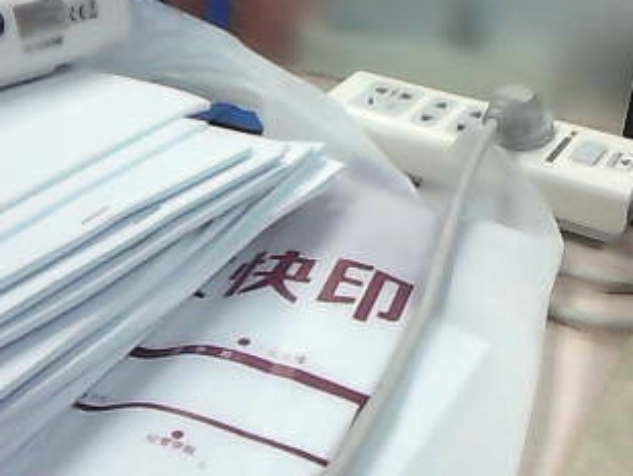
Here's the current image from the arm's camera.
What is the distance between the camera and the white power strip at [589, 176] in cm? Roughly is fine.
=> 46
Can you tell me which is farther away, the spot at [468, 17] or the spot at [5, 385]?
=> spot at [468, 17]
Could you figure out which of the spot at [307, 60] and the spot at [540, 440] is farther away?
=> spot at [307, 60]
Report the depth value at the spot at [339, 362]. Measure in cm. Roughly is fine.
=> 34
Report the depth value at the spot at [248, 411]. Measure in cm. Roughly is fine.
=> 32
